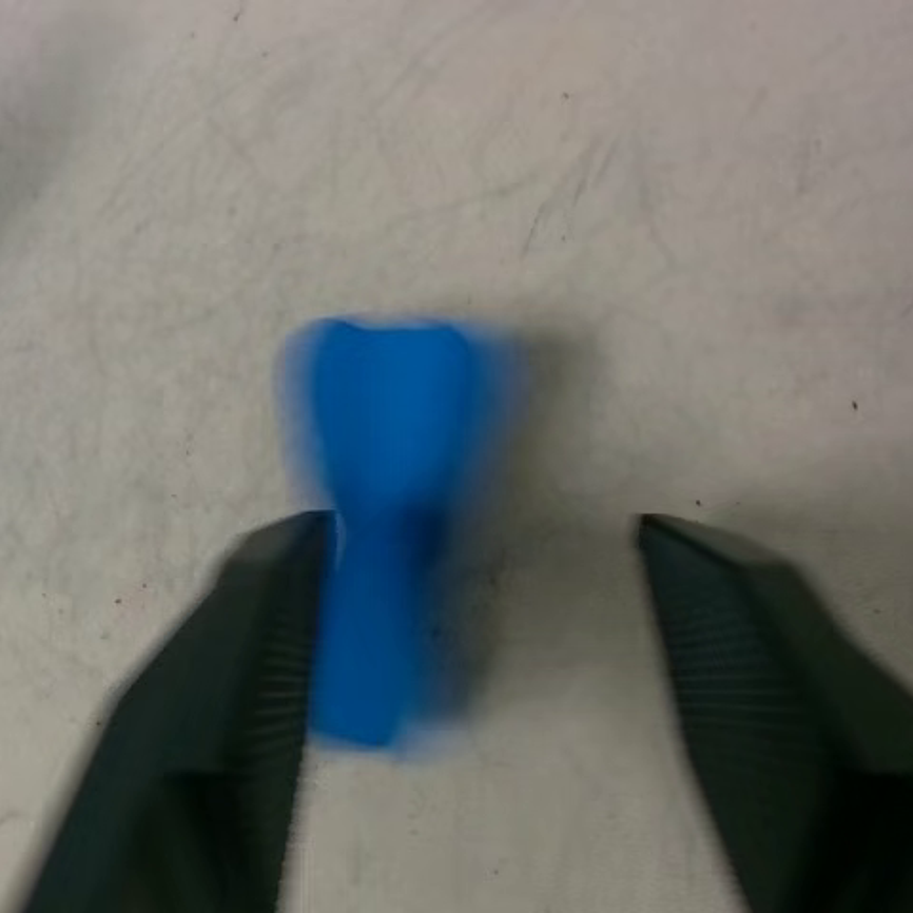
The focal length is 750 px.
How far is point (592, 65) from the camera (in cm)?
14.7
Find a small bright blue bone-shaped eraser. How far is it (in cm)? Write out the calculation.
Pixel: (400, 400)
Edges: (397, 326), (397, 738)
Apparent size = 738 - 326 = 412 px
Real size ~ 6.3 cm
Distance from the camera = focal length * real size / apparent size = 750 * 6.3 / 412 = 11.5 cm
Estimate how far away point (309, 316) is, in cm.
15.6
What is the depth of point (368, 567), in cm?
11.4
